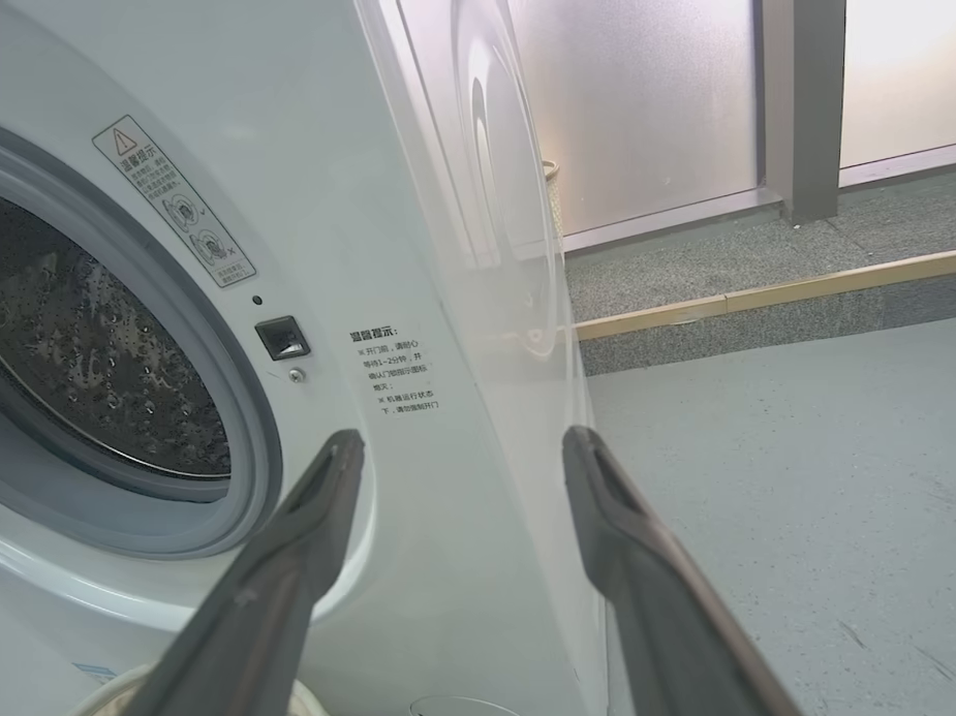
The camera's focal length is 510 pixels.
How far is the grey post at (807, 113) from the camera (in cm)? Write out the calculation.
True size ≈ 13.6 cm
Edges: (764, 113), (841, 113)
Size in the image = 841 − 764 = 77 px
Depth = focal length × true size ÷ size in the image = 510 × 13.6 ÷ 77 = 90.1 cm
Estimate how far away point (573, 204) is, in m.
1.206
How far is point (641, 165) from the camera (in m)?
1.139
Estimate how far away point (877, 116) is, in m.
0.996
